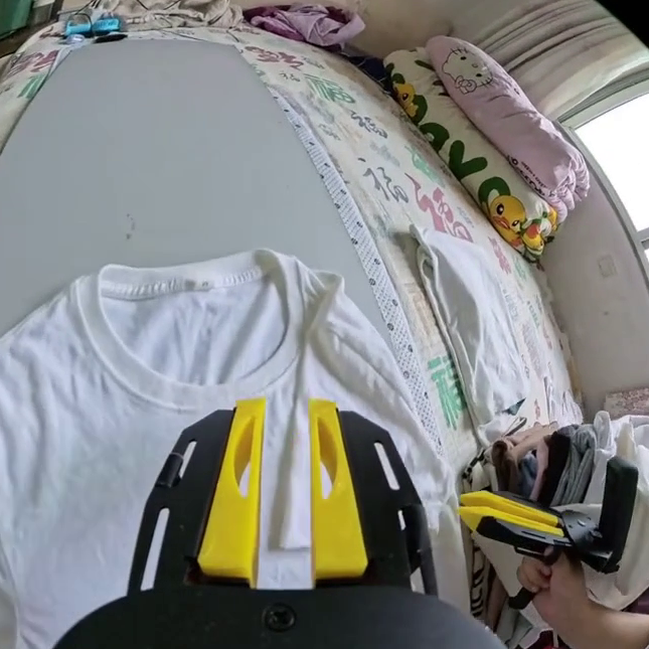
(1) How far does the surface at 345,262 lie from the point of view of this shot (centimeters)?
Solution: 34.0 cm
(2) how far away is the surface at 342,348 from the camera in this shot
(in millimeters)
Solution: 274 mm
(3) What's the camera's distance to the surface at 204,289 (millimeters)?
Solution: 224 mm
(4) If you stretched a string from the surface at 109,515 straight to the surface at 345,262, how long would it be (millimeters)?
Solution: 339 mm
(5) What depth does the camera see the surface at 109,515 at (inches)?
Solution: 4.7 in
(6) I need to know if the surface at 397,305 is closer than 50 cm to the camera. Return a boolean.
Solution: true
